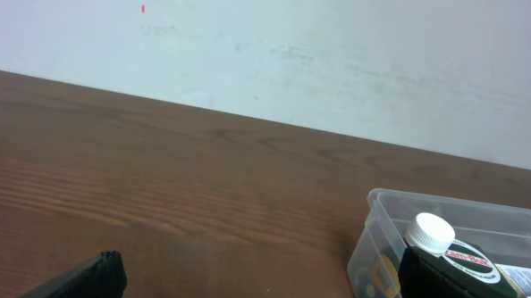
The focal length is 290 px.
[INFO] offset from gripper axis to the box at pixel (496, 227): Right by 0.262 meters and down by 0.129 meters
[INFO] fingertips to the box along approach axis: 0.178 meters
